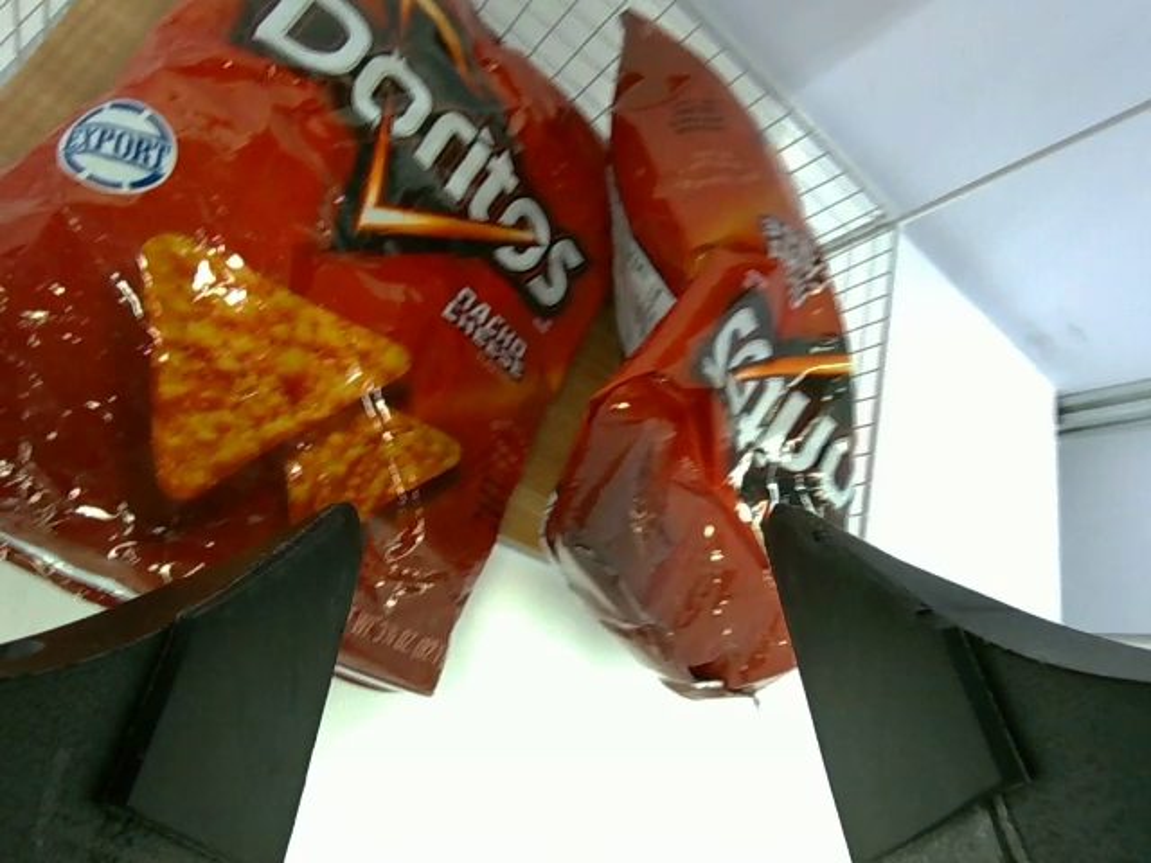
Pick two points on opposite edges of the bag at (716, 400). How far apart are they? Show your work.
True span: about 17.3 cm
Edge pixels: (671, 686), (758, 135)
Apparent span = sqrt((758 - 671)^2 + (686 - 135)^2) = 558 px
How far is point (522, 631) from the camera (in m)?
0.259
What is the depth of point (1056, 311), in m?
0.557
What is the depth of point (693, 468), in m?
0.187
